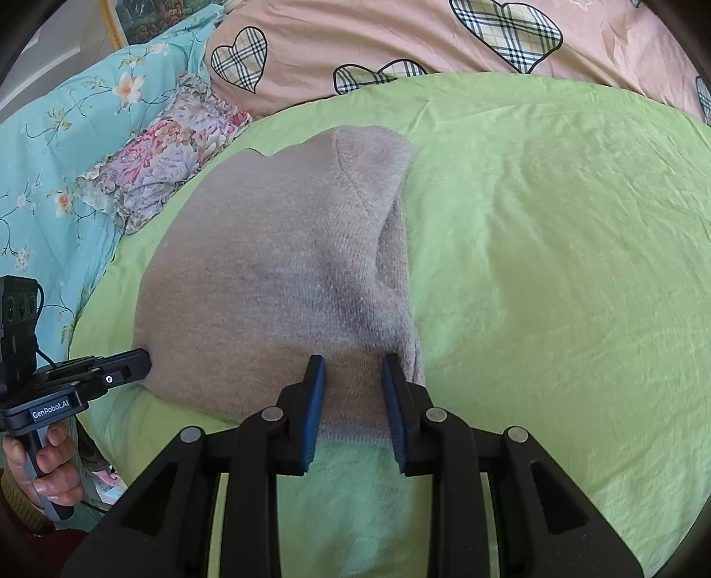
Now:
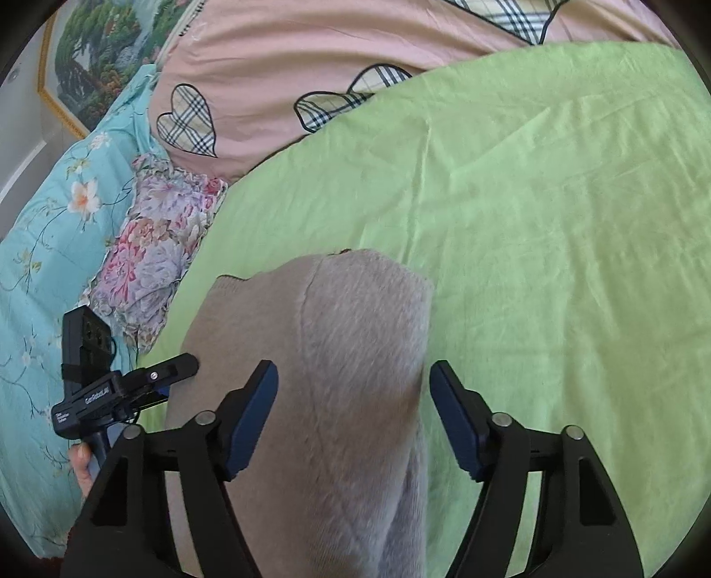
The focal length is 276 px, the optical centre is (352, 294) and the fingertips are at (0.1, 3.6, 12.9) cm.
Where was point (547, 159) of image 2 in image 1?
[502, 128]
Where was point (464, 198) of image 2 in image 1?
[442, 133]
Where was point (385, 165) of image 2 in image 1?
[394, 114]
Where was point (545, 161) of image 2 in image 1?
[500, 128]
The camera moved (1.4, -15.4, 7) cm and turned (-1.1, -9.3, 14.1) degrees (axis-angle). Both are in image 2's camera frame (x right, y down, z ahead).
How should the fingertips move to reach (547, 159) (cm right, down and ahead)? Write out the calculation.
Same point in image 1: (502, 128)
Lens distortion: too large to triangulate
Estimated depth ≈ 16.2 cm
Right of the camera ≈ 15.9 cm
Down from the camera ≈ -11.0 cm
From the fingertips = (right, down, depth) − fingertips = (15.9, -11.0, 16.2) − (0.1, 3.6, 12.9) = (15.8, -14.6, 3.3) cm
Would the fingertips close on that exact spot? no
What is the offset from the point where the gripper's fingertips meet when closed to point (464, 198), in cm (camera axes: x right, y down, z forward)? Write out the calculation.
Same point in image 1: (442, 133)
Lens distortion: too large to triangulate
Estimated depth ≈ 19.5 cm
Right of the camera ≈ 8.9 cm
Down from the camera ≈ -7.6 cm
From the fingertips = (right, down, depth) − fingertips = (8.9, -7.6, 19.5) − (0.1, 3.6, 12.9) = (8.8, -11.2, 6.6) cm
Would the fingertips close on that exact spot? no
